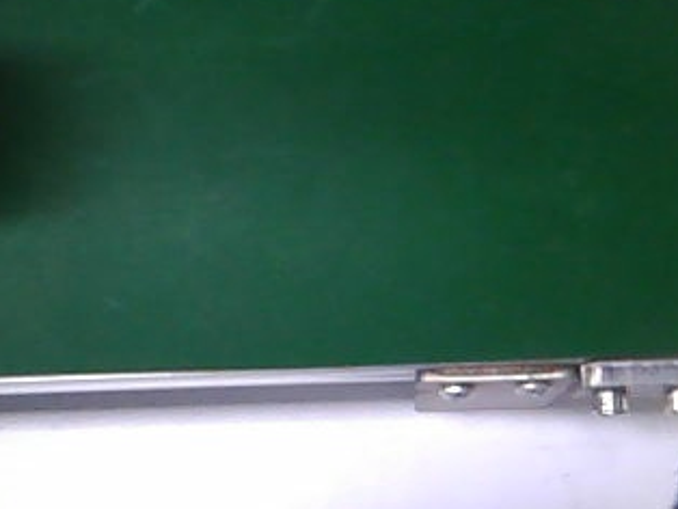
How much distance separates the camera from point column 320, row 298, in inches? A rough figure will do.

9

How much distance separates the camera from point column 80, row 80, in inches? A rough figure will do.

9

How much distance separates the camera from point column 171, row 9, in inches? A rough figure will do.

9

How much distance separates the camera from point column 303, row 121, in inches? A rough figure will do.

9

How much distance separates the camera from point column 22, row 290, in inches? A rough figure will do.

9

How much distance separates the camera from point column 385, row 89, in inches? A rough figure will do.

9

